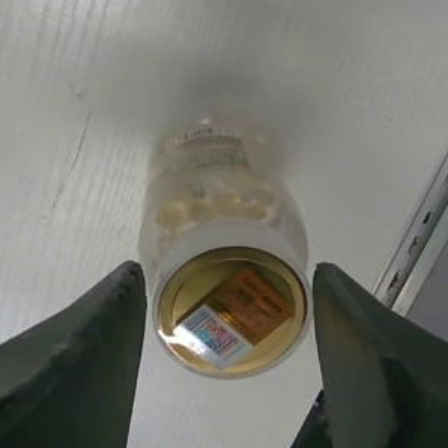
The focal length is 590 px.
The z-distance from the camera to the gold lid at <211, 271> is 0.139 m.
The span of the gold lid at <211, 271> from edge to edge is 0.037 m.
